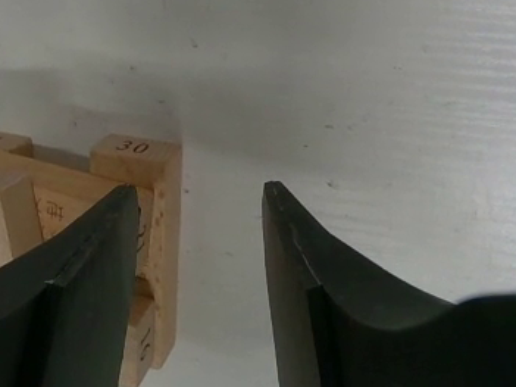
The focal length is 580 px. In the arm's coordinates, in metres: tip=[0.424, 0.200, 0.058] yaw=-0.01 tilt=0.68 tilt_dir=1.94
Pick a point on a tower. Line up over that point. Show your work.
Tower: at (166, 234)
Where the gripper would land: (229, 162)
Error right in the picture ≈ -0.017 m
Error up in the picture ≈ -0.022 m
Picture right, in the arm's axes = (cos(yaw), sin(yaw)) = (cos(-0.01), sin(-0.01)) = (1.000, -0.010)
Picture up, in the arm's axes = (-sin(yaw), cos(yaw)) = (0.010, 1.000)
Move = error right × picture right + error up × picture up = -0.017 × (1.000, -0.010) + (-0.022) × (0.010, 1.000) = (-0.017, -0.022) m
Goal = tip + move = (0.424, 0.200) + (-0.017, -0.022) = (0.407, 0.178) m
Length of the move = √((-0.017)² + (-0.022)²) = 0.028 m
Already lined up (within 0.02 m)? 0.028 ≥ 0.02, so no
